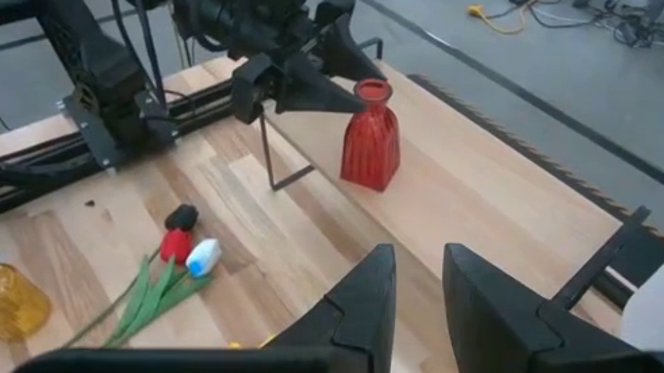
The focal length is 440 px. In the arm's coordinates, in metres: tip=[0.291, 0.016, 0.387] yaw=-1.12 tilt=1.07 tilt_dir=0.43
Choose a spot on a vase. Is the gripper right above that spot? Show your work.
Vase: at (369, 142)
Going straight down, the gripper lands: below the image
Error right in the image ~ -0.010 m
Error up in the image ~ 0.259 m
Image right, in the arm's axes = (cos(yaw), sin(yaw)) = (cos(-1.12), sin(-1.12)) = (0.436, -0.900)
Image up, in the arm's axes = (-sin(yaw), cos(yaw)) = (0.900, 0.436)
Move = error right * image right + error up * image up = -0.010 * (0.436, -0.900) + 0.259 * (0.900, 0.436) = (0.229, 0.122) m
Goal = tip + move = (0.291, 0.016) + (0.229, 0.122) = (0.520, 0.138) m
Distance to move = sqrt(0.229**2 + 0.122**2) = 0.259 m
Lined up (within 0.02 m)? 0.259 >= 0.02, so no
